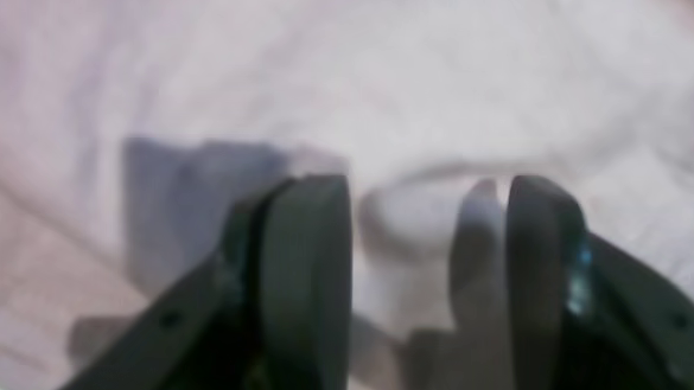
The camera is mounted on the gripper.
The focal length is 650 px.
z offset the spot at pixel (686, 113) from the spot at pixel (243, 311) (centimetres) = 4.6
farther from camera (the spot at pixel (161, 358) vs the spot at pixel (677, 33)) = spot at pixel (677, 33)
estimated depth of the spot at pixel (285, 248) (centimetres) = 8.5
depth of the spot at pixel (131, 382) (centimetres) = 7.3
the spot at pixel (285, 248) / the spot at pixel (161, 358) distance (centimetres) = 1.9
